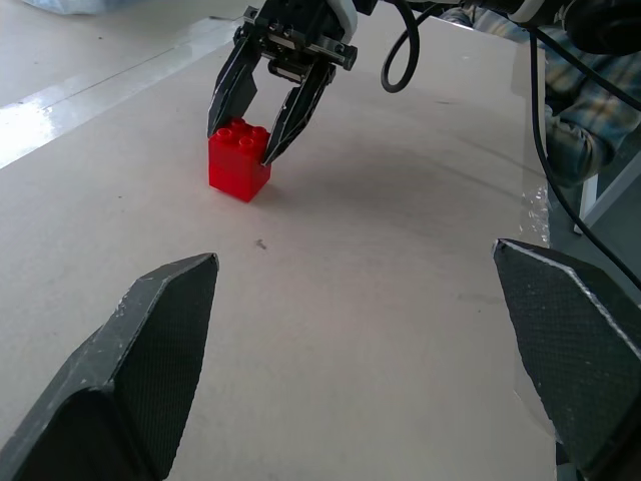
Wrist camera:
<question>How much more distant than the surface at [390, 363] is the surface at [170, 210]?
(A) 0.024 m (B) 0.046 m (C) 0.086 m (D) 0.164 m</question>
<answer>(B) 0.046 m</answer>
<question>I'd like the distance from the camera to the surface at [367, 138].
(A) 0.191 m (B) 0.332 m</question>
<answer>(B) 0.332 m</answer>
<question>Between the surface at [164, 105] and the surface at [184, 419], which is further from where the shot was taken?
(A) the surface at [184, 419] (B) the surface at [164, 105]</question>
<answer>(B) the surface at [164, 105]</answer>
